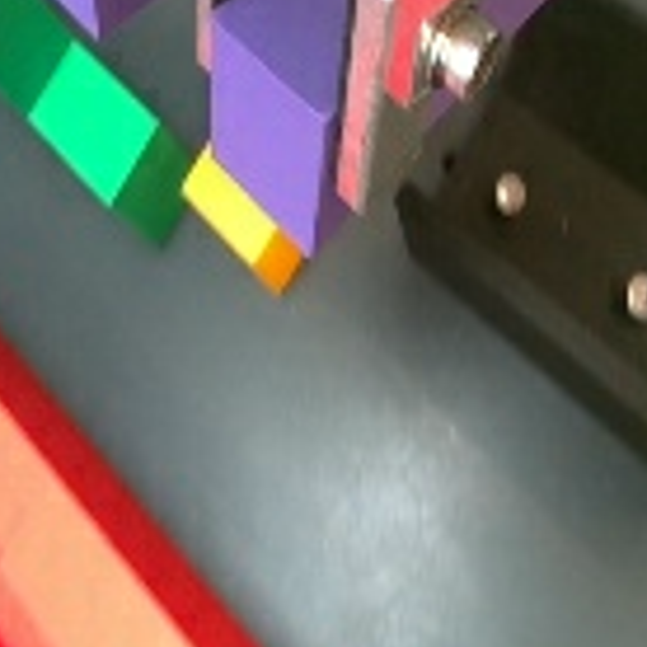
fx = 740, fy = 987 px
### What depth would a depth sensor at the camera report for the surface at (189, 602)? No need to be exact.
approx. 0.25 metres

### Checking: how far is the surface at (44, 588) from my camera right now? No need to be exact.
approx. 0.24 metres

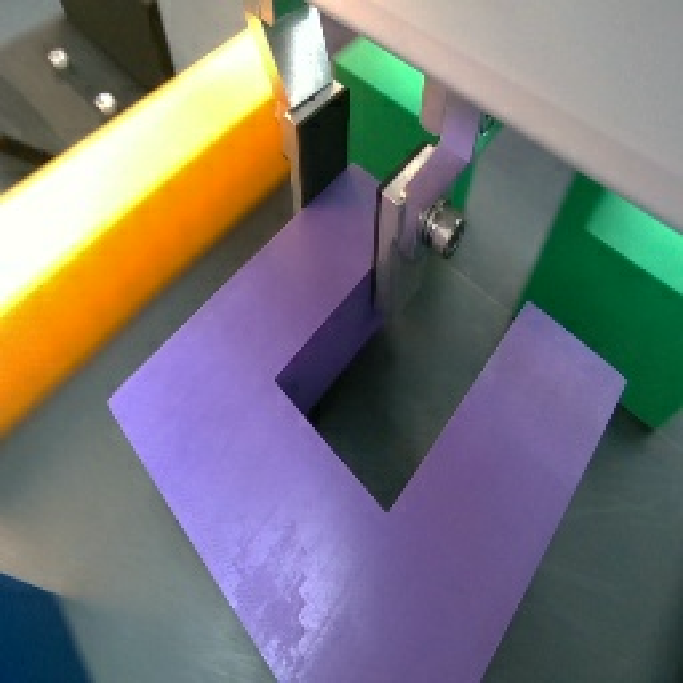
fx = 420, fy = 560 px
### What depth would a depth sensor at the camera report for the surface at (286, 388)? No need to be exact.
approx. 0.13 metres

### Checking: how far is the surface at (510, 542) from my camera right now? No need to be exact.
approx. 0.10 metres

